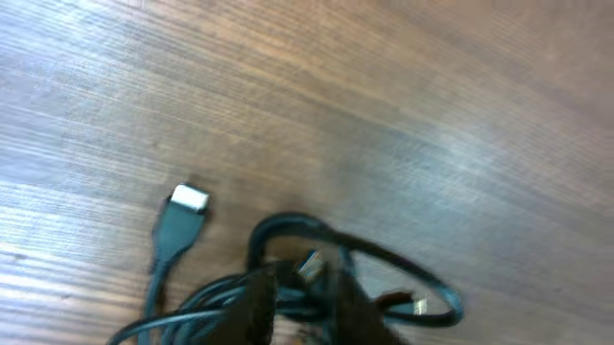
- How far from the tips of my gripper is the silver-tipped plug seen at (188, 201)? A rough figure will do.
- Around 9 centimeters
